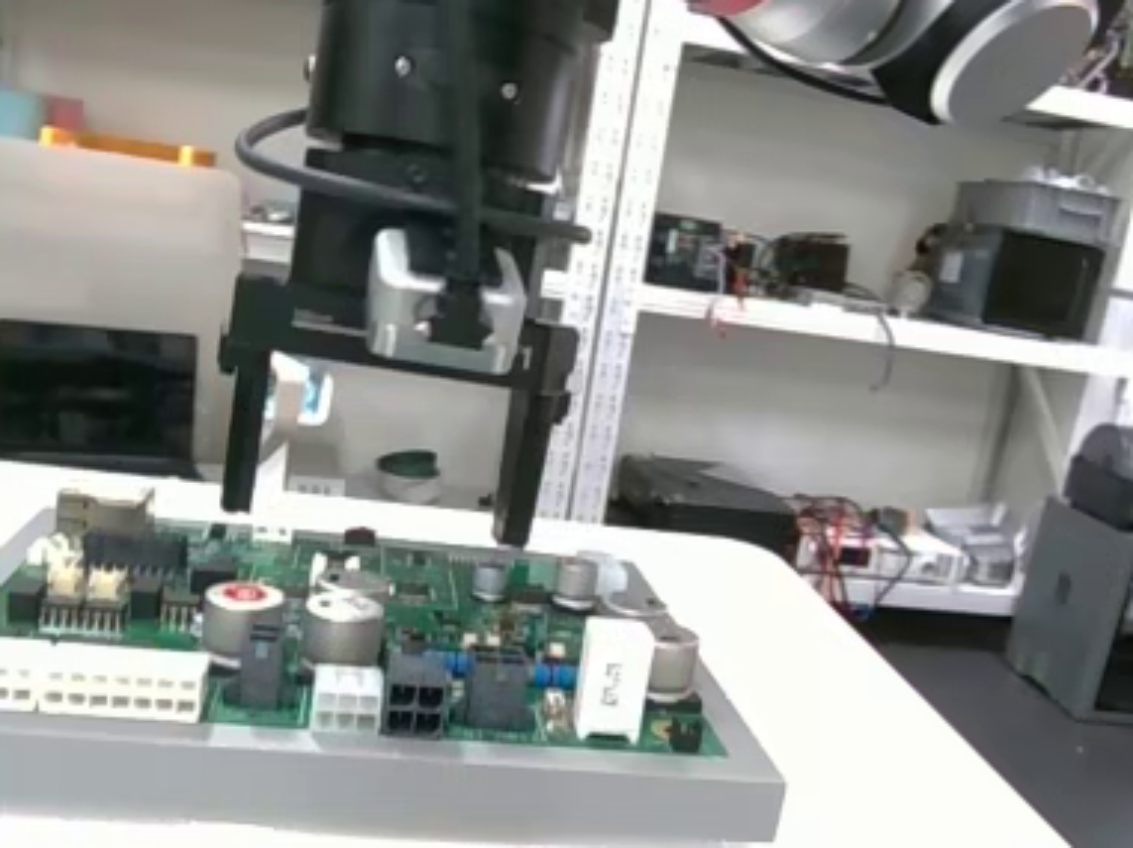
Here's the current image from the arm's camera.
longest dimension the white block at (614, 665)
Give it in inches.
1.0 in

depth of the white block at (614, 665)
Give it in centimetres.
24.5 cm

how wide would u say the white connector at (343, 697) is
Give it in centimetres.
1.4 cm

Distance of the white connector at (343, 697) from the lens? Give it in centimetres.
24.4 cm

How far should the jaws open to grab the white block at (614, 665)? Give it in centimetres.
1.4 cm

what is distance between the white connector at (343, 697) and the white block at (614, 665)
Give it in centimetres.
5.7 cm

